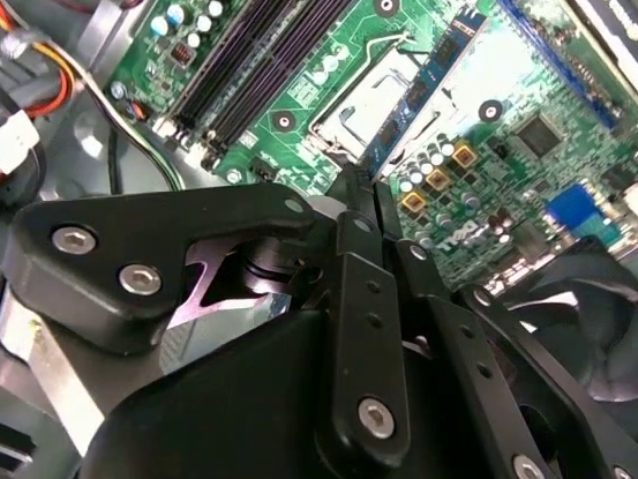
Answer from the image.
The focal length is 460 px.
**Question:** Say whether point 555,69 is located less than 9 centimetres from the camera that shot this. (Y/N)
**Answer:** N

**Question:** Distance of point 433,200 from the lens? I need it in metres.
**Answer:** 0.260 metres

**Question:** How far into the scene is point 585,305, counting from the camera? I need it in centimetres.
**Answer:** 19.6 centimetres

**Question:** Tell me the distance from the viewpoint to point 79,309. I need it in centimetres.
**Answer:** 7.0 centimetres

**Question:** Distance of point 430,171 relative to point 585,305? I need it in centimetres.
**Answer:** 9.8 centimetres

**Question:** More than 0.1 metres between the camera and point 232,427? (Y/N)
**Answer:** N

